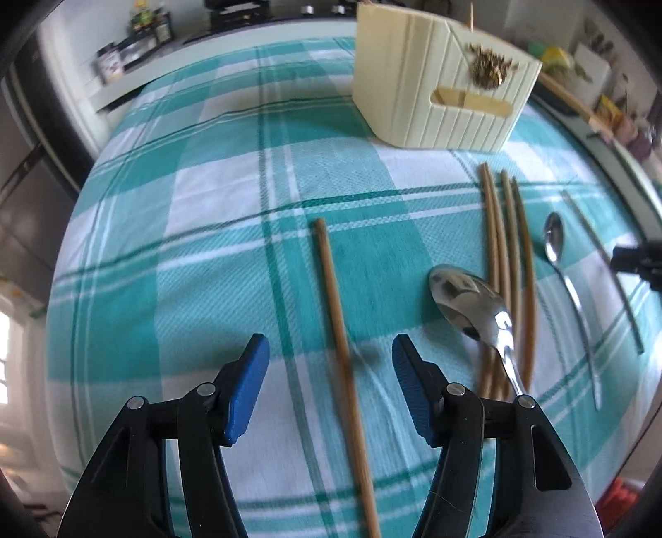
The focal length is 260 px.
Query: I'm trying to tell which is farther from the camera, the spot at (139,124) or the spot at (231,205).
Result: The spot at (139,124)
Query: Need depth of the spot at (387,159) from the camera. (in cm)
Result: 19.4 centimeters
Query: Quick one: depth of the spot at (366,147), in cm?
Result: 20.0 centimeters
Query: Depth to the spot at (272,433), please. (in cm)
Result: 10.6 centimeters
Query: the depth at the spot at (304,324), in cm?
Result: 13.3 centimeters
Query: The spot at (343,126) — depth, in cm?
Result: 21.5 centimeters
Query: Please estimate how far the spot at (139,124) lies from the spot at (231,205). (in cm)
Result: 28.5 centimeters
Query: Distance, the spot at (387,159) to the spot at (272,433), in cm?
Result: 21.0 centimeters
